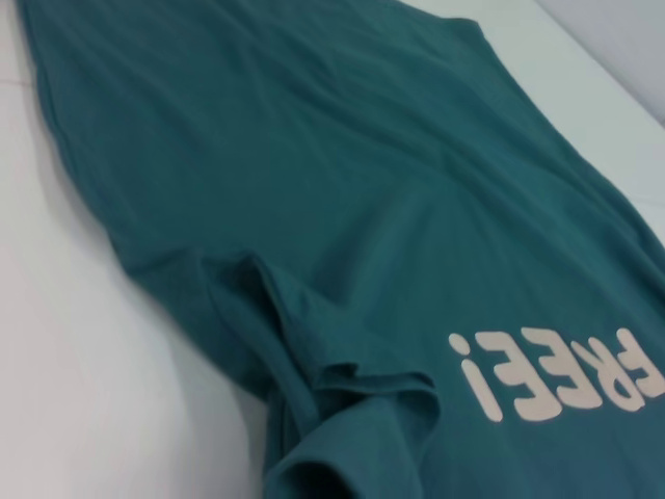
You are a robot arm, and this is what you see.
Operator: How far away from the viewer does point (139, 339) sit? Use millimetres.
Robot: 248 millimetres or so.
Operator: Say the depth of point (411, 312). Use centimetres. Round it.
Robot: The depth is 33 centimetres.
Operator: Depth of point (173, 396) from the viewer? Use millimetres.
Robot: About 238 millimetres.
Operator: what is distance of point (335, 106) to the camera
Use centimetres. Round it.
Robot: Estimated at 46 centimetres.
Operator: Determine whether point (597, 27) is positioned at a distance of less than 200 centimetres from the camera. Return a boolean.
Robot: true
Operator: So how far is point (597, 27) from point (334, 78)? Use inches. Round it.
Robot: Best guess: 28 inches.
